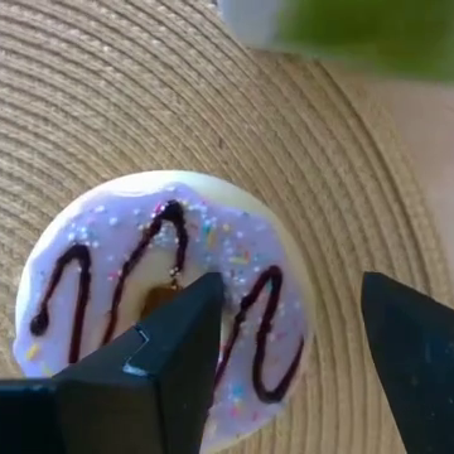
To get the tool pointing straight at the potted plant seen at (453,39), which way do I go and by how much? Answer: Right 51 mm, up 66 mm
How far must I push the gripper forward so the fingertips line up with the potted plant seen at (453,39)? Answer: 49 mm
